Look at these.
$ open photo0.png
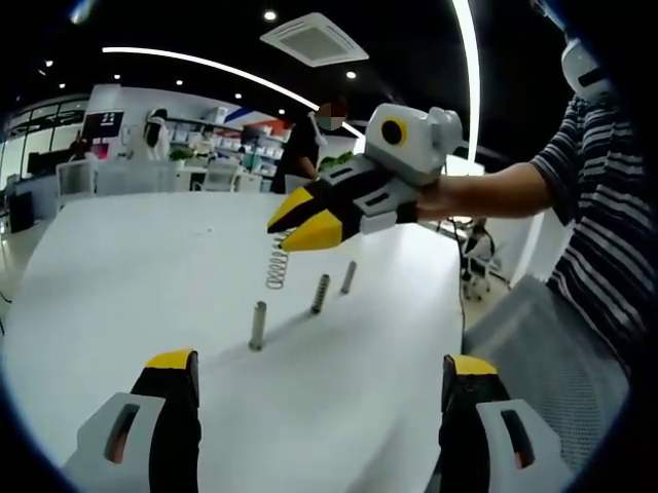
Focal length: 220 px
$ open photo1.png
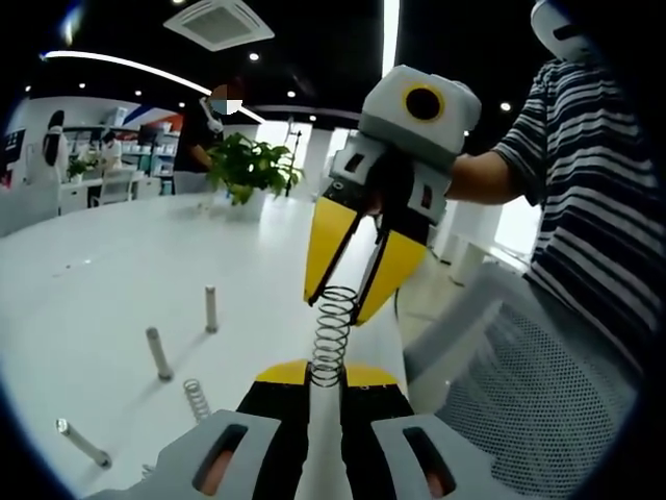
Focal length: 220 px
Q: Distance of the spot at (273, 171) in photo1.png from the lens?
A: About 73.2 centimeters
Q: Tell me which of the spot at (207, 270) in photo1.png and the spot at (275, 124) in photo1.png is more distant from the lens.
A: The spot at (275, 124) in photo1.png
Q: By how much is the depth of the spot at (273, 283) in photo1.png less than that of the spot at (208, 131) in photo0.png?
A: 326.1 centimeters
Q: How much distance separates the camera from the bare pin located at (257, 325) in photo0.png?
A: About 19.9 centimeters
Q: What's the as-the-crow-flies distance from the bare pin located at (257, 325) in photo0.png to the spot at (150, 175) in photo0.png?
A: About 107.8 centimeters
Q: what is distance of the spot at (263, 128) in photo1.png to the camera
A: About 464.6 centimeters
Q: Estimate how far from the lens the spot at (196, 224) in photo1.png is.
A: About 60.4 centimeters
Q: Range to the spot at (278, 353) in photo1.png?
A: About 22.3 centimeters
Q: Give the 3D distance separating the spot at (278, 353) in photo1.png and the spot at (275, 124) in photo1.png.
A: About 571.2 centimeters
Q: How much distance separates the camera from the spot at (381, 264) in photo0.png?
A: About 57.5 centimeters
